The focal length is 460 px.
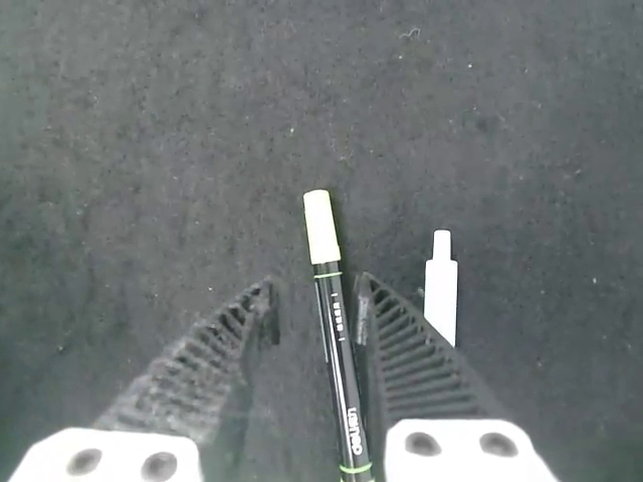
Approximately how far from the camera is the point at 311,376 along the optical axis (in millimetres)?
164

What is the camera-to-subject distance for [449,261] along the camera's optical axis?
0.16m

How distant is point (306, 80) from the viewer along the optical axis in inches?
6.73

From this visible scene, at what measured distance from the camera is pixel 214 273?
167 mm

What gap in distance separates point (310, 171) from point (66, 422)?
0.416 feet

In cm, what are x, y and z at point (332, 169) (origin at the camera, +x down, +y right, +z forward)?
(-2.5, 0.6, 16.8)

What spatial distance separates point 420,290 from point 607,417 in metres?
0.08

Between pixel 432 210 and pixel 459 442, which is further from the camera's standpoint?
pixel 432 210

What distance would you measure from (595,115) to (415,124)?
6.5 centimetres

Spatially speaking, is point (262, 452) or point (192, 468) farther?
point (262, 452)

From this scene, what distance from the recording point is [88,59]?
0.17m

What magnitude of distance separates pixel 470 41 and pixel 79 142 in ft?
0.49

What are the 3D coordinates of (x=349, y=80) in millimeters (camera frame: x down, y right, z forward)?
(-58, 13, 171)

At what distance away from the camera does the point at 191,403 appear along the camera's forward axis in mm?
87

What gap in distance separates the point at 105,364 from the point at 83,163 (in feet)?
0.24

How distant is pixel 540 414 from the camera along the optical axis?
0.528 feet

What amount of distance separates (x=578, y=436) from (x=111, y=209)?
0.19 m

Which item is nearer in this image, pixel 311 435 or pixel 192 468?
pixel 192 468

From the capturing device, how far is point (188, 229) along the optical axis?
16.9cm

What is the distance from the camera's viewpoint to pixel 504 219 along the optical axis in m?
0.17

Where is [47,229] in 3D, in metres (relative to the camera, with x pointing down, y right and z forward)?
(-0.003, -0.099, 0.170)
